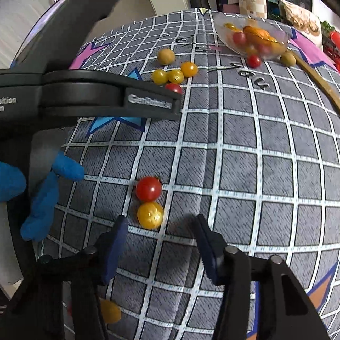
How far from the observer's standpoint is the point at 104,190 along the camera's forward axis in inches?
6.12

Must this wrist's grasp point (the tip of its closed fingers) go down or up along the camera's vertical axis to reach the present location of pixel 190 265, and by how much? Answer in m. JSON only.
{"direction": "down", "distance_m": 0.033}

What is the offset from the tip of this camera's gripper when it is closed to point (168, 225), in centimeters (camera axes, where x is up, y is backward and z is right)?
(-0.3, -0.3, 0.6)

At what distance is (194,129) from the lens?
0.157 metres

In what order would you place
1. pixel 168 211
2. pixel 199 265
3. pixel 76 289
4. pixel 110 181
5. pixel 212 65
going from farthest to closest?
1. pixel 212 65
2. pixel 110 181
3. pixel 168 211
4. pixel 199 265
5. pixel 76 289

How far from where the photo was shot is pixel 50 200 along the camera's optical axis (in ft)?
0.279

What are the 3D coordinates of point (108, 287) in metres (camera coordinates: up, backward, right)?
(-0.115, -0.118, -0.059)

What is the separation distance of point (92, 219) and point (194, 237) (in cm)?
10.4

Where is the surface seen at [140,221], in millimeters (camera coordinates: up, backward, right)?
(-40, -120, -23)

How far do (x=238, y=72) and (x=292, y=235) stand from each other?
7.86 inches

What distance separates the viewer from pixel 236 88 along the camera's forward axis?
6.52 inches

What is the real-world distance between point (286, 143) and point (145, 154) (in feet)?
0.478

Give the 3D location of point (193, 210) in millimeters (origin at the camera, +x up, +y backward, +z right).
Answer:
(-33, -130, 20)

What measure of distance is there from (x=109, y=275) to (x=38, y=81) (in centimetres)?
9.4

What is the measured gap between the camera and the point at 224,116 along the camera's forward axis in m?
0.154

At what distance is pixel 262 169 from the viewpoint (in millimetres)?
128

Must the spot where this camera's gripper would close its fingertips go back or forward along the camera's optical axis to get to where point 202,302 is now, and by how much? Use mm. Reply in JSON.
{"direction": "back", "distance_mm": 28}

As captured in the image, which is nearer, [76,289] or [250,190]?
[76,289]

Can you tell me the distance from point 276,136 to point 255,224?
9.0cm

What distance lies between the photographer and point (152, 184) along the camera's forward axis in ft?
0.422

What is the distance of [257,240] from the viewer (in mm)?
109

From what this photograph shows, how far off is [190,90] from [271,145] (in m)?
0.112

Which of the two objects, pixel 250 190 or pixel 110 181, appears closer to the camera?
pixel 250 190

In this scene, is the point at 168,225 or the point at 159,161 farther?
the point at 159,161

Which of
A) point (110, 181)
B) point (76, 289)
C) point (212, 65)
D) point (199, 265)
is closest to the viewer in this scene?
point (76, 289)

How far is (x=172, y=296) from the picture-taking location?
0.347ft

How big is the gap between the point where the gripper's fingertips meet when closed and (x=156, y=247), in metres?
0.023
